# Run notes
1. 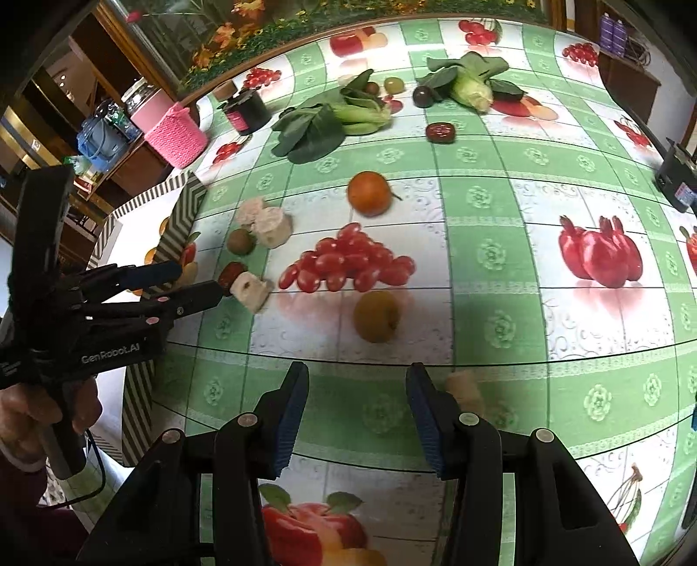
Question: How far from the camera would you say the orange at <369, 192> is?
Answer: ~0.165 m

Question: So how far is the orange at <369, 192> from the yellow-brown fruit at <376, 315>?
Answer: ~0.082 m

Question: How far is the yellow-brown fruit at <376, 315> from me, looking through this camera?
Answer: ~0.139 m

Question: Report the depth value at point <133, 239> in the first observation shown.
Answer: ~0.287 m

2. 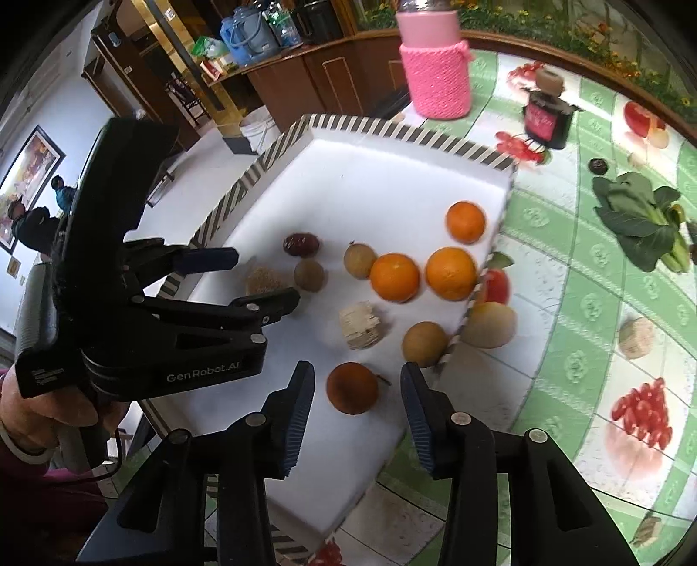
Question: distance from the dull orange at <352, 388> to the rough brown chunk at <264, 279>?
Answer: ~0.103 m

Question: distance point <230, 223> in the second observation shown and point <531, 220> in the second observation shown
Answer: ~0.272 m

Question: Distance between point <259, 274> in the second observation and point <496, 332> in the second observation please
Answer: ~0.172 m

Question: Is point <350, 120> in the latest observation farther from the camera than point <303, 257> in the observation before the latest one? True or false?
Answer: true

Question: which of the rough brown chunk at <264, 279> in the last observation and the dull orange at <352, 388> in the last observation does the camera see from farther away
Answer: the rough brown chunk

